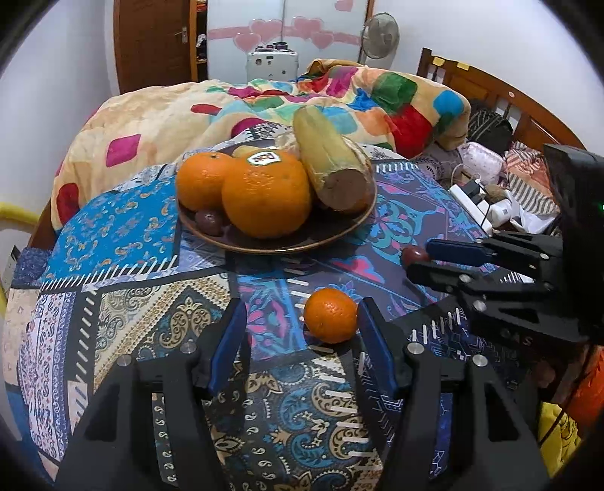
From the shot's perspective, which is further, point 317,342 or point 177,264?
point 177,264

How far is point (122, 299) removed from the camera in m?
0.137

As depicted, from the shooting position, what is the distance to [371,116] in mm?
531

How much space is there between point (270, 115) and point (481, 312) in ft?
1.795

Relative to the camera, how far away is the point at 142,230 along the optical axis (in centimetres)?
18.7

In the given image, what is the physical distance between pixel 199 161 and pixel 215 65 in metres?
1.913

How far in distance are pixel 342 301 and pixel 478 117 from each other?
1201mm

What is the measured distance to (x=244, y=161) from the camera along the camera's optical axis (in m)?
0.142

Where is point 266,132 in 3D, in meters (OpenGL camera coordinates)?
(-0.065, 0.199, -0.377)

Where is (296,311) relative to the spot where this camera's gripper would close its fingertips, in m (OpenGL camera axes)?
(-0.004, -0.009, -0.017)

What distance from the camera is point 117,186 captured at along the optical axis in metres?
0.295

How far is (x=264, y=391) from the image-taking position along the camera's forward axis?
110 millimetres

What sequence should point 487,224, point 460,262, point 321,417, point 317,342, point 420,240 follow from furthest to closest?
point 487,224, point 420,240, point 460,262, point 317,342, point 321,417

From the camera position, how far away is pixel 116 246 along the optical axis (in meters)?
0.170

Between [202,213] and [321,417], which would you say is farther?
[202,213]

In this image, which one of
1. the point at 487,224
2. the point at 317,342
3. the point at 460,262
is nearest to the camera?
the point at 317,342

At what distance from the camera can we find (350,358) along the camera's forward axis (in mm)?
126

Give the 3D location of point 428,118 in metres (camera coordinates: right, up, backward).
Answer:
(0.338, 0.337, -0.490)

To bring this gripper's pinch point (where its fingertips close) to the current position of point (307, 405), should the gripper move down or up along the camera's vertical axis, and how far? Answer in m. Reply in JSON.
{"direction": "down", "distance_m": 0.054}

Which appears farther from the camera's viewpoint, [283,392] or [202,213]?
[202,213]

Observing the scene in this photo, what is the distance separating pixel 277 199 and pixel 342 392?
0.122m

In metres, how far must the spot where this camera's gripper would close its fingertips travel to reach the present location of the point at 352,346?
0.042

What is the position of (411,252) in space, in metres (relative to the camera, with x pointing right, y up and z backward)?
(0.087, -0.007, -0.171)

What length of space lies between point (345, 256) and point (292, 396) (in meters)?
0.111

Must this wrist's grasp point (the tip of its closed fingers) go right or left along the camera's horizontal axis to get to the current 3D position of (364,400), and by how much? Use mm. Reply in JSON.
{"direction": "right", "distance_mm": 36}

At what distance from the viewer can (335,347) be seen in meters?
0.131

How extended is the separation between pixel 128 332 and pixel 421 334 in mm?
206
